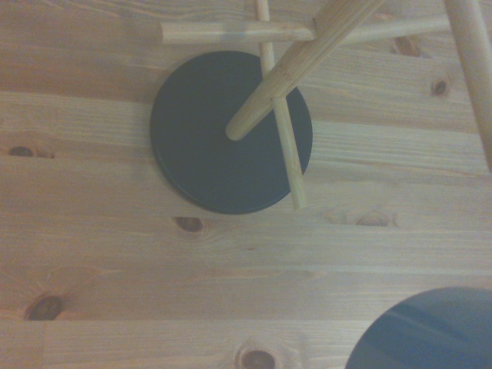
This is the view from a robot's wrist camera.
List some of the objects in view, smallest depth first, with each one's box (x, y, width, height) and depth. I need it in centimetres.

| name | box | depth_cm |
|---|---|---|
| wooden mug tree | [151, 0, 341, 214] | 41.8 |
| dark round plate | [150, 52, 163, 162] | 42.9 |

